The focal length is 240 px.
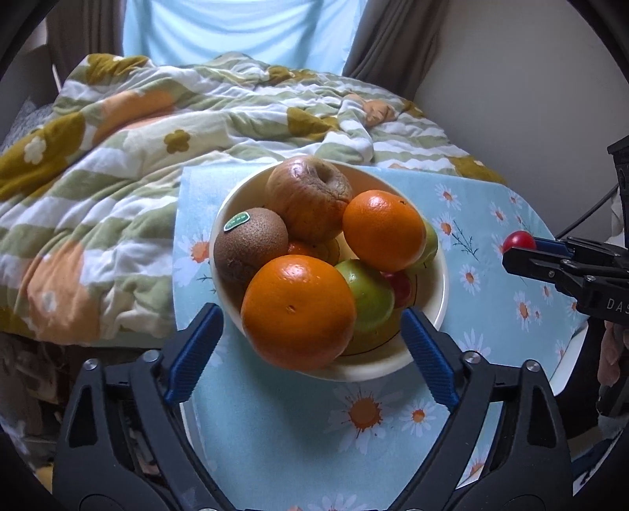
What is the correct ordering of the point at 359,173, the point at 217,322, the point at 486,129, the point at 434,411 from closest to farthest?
1. the point at 217,322
2. the point at 434,411
3. the point at 359,173
4. the point at 486,129

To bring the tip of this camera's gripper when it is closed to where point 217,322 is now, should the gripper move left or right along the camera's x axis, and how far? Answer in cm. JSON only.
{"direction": "left", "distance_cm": 4.4}

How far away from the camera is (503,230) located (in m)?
0.33

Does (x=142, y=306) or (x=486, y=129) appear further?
(x=486, y=129)

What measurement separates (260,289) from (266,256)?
32 millimetres

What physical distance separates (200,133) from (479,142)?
115.7cm

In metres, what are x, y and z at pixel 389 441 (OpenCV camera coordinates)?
(0.060, 0.156, 0.132)

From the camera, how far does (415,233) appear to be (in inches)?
5.68

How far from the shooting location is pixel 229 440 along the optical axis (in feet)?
0.37

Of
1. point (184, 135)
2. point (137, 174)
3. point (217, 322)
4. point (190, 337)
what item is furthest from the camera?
point (184, 135)

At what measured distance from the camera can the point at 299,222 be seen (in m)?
0.17

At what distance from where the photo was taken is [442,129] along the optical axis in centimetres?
90.6

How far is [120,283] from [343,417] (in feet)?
1.24

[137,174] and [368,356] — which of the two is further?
[137,174]

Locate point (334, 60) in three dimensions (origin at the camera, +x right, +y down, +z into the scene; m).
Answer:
(0.134, -1.118, 1.194)

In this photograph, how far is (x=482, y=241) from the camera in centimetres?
29.5

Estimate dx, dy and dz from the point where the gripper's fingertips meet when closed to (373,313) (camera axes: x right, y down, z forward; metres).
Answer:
(0.038, 0.011, 0.012)

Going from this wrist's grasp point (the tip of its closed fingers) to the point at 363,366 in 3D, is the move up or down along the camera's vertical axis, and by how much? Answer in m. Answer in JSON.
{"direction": "down", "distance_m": 0.047}

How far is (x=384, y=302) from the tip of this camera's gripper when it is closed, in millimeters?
49

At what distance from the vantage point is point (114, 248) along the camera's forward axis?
330mm

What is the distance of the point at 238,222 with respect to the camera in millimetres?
139

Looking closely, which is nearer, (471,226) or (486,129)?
(471,226)

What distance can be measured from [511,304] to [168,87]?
903 mm

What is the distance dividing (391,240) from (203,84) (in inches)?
30.58

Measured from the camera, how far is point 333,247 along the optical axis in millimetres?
212

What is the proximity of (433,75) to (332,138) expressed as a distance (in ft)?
3.55

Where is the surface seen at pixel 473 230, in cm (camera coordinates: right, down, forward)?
(23.7, -1.6, 30.2)
